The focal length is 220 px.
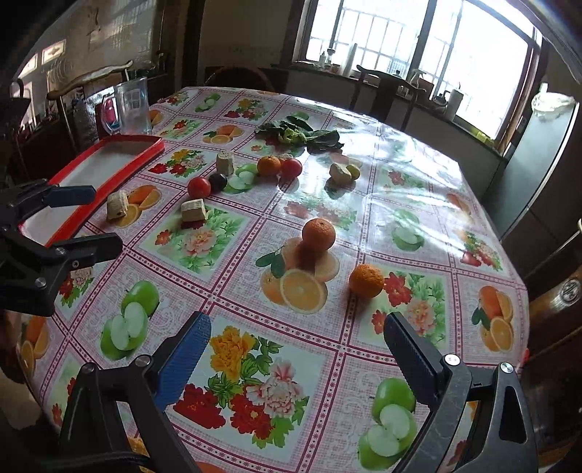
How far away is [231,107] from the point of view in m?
0.46

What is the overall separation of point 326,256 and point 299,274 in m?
0.04

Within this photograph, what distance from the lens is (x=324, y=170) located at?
0.36m

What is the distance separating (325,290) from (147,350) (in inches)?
6.98

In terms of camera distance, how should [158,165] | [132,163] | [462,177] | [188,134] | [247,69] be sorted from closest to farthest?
[132,163], [158,165], [188,134], [462,177], [247,69]

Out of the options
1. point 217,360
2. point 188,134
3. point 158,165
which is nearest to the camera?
point 217,360

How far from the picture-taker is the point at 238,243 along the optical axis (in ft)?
0.77

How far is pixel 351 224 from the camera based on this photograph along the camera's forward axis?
11.29 inches

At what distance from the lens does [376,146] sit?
0.43 m

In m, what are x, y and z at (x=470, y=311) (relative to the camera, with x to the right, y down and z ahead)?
(0.198, 0.070, 0.191)

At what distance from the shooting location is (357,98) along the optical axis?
1.18m

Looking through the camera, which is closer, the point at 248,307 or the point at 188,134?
the point at 248,307

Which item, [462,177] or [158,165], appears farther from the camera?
[462,177]

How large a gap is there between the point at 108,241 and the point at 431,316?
0.943 ft

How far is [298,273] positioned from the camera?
22.5 centimetres

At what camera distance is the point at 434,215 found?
0.32m

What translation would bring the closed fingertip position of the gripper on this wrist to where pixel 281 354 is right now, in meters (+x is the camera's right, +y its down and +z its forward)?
(-0.013, 0.050, 0.041)

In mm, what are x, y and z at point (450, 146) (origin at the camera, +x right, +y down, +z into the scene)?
(1083, -726, 1172)

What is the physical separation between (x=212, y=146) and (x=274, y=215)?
8.72 inches

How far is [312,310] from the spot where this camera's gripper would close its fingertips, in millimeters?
76

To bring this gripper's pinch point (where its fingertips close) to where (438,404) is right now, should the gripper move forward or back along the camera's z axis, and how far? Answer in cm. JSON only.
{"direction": "back", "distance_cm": 8.5}

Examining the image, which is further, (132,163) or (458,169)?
(458,169)

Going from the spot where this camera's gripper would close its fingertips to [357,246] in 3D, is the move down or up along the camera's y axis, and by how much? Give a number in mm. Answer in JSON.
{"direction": "up", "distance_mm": 41}

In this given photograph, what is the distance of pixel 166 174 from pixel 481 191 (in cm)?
191.4

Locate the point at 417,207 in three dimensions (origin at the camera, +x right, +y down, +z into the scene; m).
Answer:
(0.200, -0.071, 0.327)

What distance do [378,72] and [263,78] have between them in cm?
86.9

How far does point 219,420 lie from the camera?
126 millimetres
